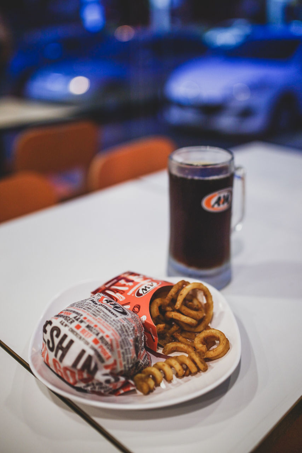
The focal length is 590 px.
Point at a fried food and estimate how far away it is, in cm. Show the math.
Position in the image: (186, 333)
Edges: (145, 394), (201, 283)
Size in pixels = sqrt((201 - 145)^2 + (394 - 283)^2) = 124 px
Physical size: about 14.0 cm
Distance = focal length * physical size / size in pixels = 590 * 14.0 / 124 = 66.6 cm
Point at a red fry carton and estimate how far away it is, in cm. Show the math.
Position in the image: (135, 298)
Edges: (120, 274), (156, 349)
Size in pixels = sqrt((156 - 120)^2 + (349 - 274)^2) = 83 px
Physical size: about 9.6 cm
Distance = focal length * physical size / size in pixels = 590 * 9.6 / 83 = 68.2 cm
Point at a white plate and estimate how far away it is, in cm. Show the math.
Position in the image: (162, 391)
Edges: (28, 354), (238, 362)
Size in pixels = sqrt((238 - 28)^2 + (362 - 354)^2) = 210 px
Physical size: about 22.1 cm
Distance = focal length * physical size / size in pixels = 590 * 22.1 / 210 = 62.1 cm
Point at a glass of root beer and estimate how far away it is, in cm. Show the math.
Position in the image: (203, 212)
Edges: (201, 279), (204, 147)
Size in pixels = sqrt((204 - 201)^2 + (279 - 147)^2) = 132 px
Physical size: about 17.1 cm
Distance = focal length * physical size / size in pixels = 590 * 17.1 / 132 = 76.4 cm
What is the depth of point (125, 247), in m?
0.947
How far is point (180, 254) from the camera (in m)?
0.785
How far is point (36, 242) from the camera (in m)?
0.973
